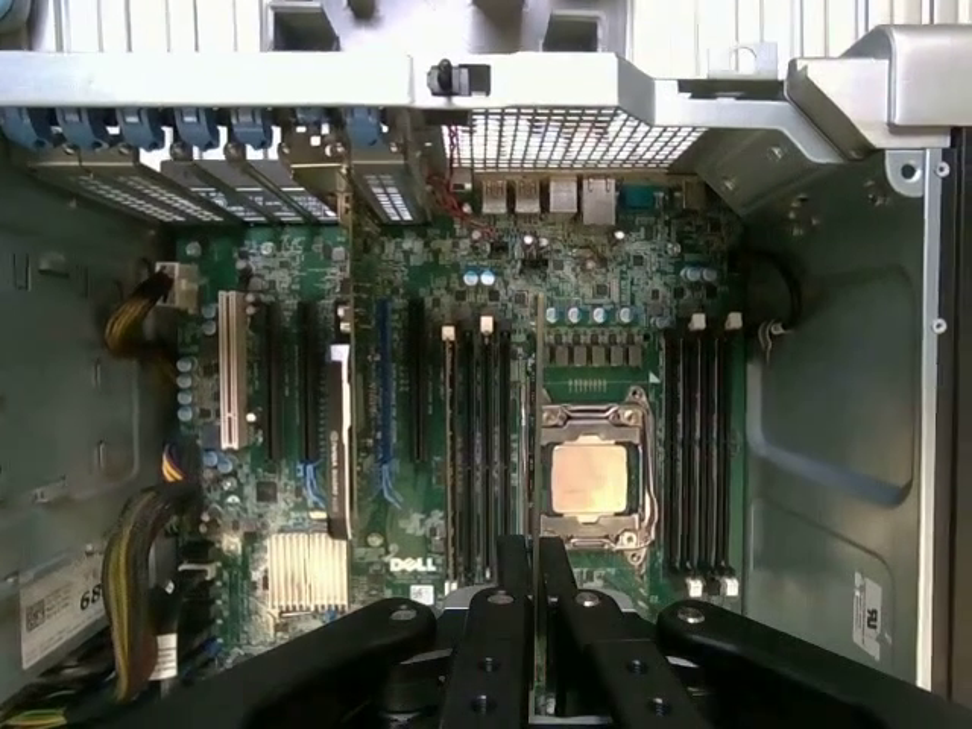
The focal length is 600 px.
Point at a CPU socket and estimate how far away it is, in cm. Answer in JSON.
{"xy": [599, 447], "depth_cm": 33.4}
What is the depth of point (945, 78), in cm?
18.9
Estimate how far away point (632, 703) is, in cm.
7.4
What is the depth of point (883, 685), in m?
0.08
